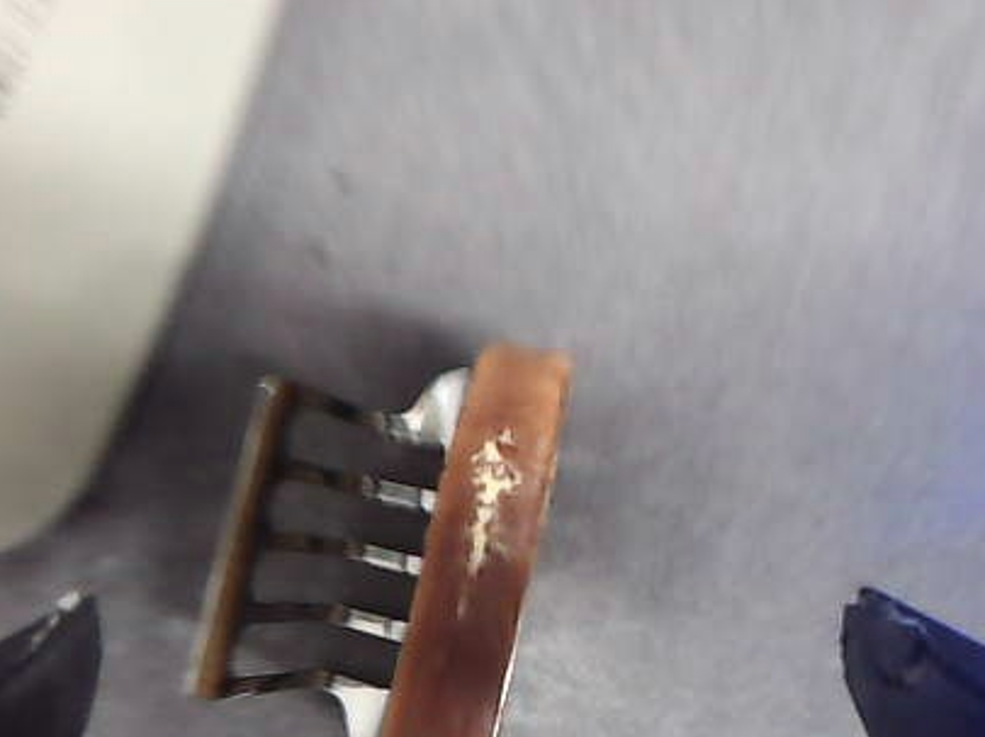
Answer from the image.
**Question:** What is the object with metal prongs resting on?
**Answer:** A grey surface

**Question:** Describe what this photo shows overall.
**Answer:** A reddish-brown bar with a worn, pale patch lies on a grey surface, with several metal prongs running from it to a thinner bar. Part of a large off-white object with a rounded corner is at the upper left. The dark tips of a gripper show at the lower left and lower right edges.

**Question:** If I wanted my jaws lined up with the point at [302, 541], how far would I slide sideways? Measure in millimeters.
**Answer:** left 48 mm

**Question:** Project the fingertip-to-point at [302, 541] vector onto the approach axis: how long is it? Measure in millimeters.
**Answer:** 157 mm

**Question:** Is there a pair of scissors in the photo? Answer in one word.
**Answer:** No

